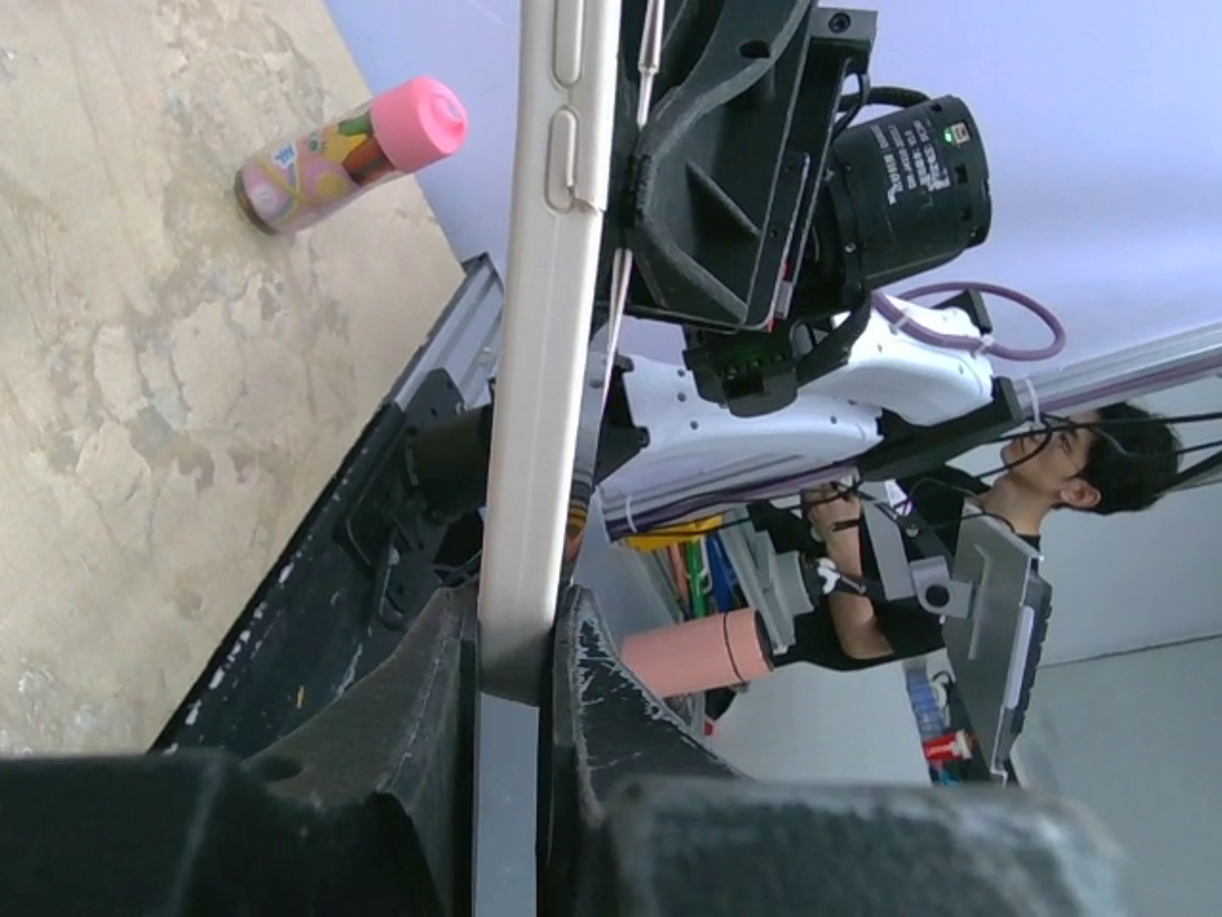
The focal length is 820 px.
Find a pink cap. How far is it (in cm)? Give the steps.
Pixel: (417, 113)
Edge pixels: (379, 141), (461, 104)
Span in pixels = √((461 - 379)² + (141 - 104)²) = 90 px
Physical span ≈ 4.7 cm
Depth = focal length · physical span / span in pixels = 820 · 4.7 / 90 = 42.8 cm
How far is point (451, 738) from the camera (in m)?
0.081
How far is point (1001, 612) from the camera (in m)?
0.695
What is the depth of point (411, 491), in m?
0.517
